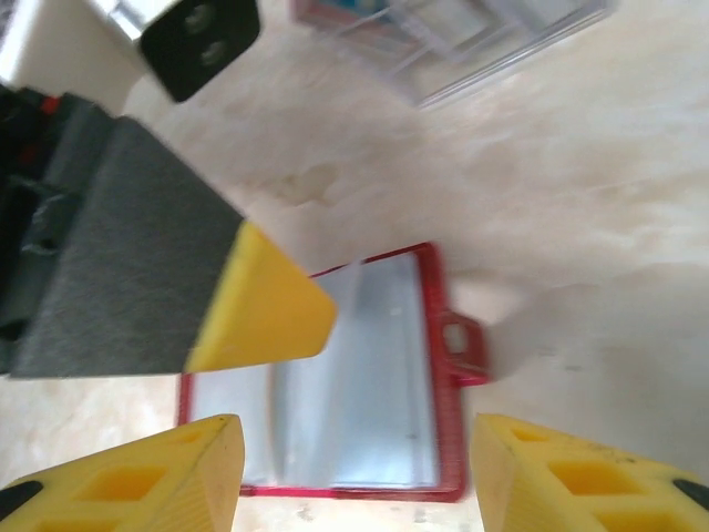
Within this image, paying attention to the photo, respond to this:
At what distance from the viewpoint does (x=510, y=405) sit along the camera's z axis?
162mm

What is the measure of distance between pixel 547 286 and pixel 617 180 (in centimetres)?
4.9

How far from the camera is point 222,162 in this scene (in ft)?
1.004

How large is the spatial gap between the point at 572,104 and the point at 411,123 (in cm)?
7.7

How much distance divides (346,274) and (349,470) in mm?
90

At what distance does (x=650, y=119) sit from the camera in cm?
16.9

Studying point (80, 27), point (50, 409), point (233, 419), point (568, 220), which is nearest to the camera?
point (233, 419)

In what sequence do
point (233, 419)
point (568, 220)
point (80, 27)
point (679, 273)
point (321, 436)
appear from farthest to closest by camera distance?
1. point (321, 436)
2. point (568, 220)
3. point (679, 273)
4. point (80, 27)
5. point (233, 419)

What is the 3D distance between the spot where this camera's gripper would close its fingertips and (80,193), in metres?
0.080

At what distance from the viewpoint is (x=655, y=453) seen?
136mm

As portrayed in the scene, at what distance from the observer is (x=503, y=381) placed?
0.166m

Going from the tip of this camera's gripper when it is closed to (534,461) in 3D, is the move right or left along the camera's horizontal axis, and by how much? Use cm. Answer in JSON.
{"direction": "right", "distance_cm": 2.8}

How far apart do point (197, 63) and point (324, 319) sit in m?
0.096

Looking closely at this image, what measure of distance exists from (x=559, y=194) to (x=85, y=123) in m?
0.165

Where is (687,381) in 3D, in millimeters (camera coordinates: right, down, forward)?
(106, 35, 138)

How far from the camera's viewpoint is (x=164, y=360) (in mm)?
91

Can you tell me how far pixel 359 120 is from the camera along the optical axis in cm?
25.0

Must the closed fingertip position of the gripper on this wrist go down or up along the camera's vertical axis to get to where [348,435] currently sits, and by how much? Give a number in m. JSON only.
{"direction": "down", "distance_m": 0.037}

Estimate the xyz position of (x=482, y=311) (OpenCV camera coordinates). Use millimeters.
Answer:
(52, 17, 179)

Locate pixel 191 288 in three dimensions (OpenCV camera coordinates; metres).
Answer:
(-0.034, 0.004, 0.092)

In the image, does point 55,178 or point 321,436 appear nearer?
point 55,178

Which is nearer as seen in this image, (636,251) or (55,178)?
(55,178)

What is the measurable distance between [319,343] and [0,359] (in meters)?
0.070

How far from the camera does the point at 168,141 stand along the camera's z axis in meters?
0.355

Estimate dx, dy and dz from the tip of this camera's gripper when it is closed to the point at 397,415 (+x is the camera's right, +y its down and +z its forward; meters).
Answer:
(0.017, 0.025, 0.090)

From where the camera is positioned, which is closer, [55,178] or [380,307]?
[55,178]

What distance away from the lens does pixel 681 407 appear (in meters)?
0.136
